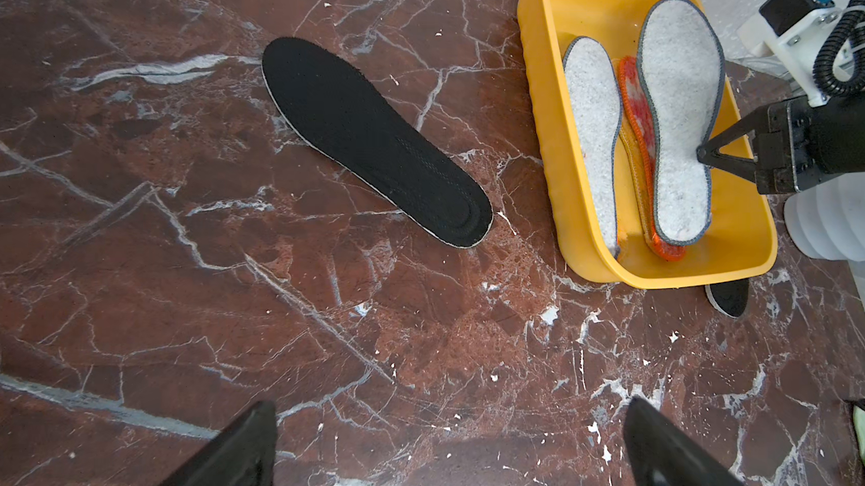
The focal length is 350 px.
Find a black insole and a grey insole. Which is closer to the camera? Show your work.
Black insole: pixel (373, 141), depth ~ 29.9 cm
Grey insole: pixel (678, 120), depth ~ 36.7 cm
Comparison: 29.9 < 36.7
Closer: black insole
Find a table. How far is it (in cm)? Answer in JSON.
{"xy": [441, 316], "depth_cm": 28.9}
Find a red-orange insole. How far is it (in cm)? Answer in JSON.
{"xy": [638, 111], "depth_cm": 40.3}
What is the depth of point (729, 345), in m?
0.40
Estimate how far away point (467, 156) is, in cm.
34.0
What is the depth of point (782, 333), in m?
0.44
